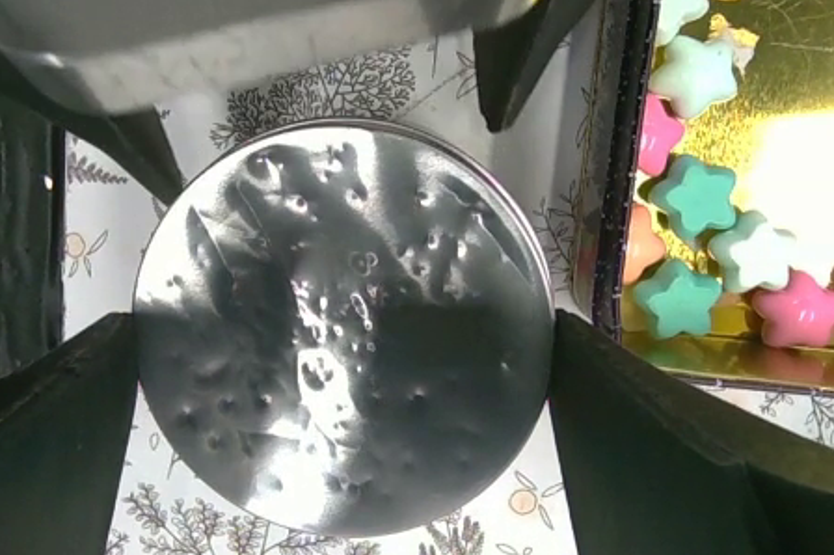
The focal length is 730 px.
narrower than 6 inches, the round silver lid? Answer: Yep
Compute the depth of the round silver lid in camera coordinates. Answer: 5.3 inches
